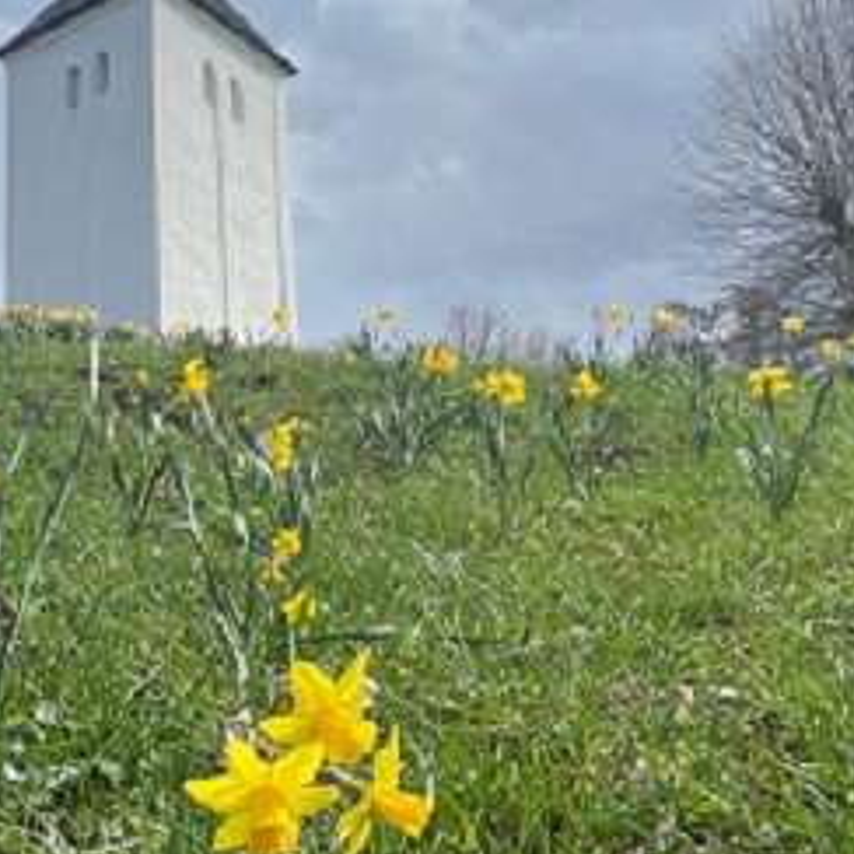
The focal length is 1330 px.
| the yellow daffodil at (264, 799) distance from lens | 19.1 inches |
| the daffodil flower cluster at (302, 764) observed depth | 19.3 inches |
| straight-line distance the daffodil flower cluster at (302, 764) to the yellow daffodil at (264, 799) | 0.7 inches |
